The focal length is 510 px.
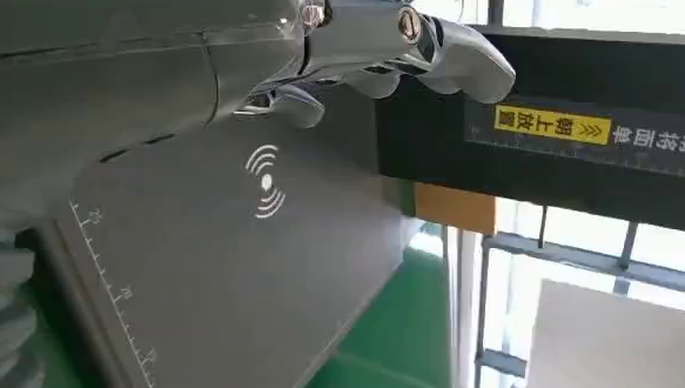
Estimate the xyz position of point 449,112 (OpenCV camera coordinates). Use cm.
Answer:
(8.9, -6.7, 41.7)

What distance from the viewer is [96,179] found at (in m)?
0.252

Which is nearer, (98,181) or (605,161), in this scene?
(98,181)

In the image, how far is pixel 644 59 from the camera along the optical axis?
325 millimetres

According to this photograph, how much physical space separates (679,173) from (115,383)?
0.383 m

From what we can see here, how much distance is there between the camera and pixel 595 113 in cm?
35.3

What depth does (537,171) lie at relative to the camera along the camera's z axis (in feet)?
1.276

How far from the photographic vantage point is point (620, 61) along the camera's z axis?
33.3 centimetres

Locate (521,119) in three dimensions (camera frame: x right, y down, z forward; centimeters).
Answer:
(13.9, -5.8, 38.4)

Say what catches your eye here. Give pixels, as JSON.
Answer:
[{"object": "plate", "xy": [234, 274]}]

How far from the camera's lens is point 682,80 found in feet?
1.038

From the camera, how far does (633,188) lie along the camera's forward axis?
1.157 feet

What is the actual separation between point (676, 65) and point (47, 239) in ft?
1.225

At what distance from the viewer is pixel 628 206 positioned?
1.178 feet

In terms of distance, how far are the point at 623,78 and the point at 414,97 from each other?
16.4 centimetres

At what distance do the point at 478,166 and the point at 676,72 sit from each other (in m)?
0.156
